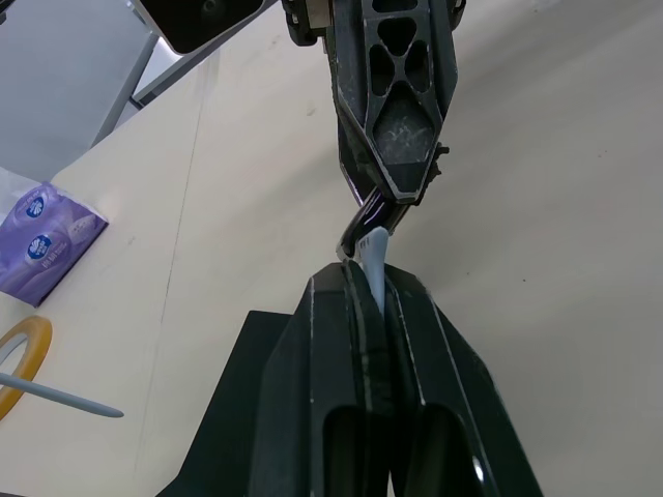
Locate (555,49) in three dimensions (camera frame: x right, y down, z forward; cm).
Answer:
(12.5, -10.8, 22.1)

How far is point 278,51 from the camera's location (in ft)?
1.57

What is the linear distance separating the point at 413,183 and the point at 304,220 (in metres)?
0.18

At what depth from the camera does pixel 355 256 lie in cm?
9.0

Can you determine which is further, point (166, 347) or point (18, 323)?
point (18, 323)

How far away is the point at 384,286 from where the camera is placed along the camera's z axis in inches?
3.08

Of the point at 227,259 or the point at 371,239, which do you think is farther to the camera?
the point at 227,259

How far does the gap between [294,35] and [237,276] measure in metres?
0.17

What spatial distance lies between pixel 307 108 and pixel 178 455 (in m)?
0.28

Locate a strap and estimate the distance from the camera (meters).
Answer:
(375,265), 0.081 meters

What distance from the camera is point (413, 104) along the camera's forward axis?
3.71 inches

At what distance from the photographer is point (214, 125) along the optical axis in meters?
0.46

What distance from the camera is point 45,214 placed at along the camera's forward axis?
432 mm

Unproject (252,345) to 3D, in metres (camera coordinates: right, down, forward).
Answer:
(-0.043, 0.055, 0.224)

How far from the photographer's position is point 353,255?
9.4 cm

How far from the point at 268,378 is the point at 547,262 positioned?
13.4cm

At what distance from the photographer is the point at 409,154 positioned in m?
0.09
